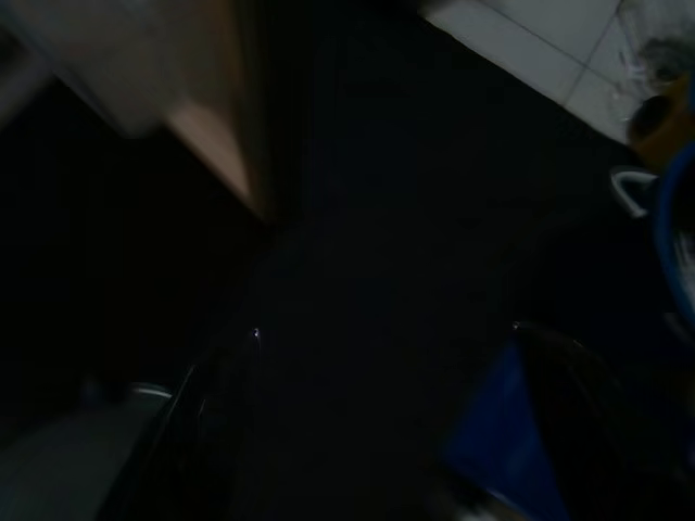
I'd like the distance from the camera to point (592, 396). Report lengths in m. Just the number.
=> 0.073
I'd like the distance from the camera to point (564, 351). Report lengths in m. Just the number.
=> 0.086
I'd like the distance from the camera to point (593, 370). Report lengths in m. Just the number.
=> 0.079
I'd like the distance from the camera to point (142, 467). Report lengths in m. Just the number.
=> 0.065
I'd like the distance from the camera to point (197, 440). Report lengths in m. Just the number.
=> 0.076
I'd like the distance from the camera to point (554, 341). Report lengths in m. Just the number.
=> 0.092
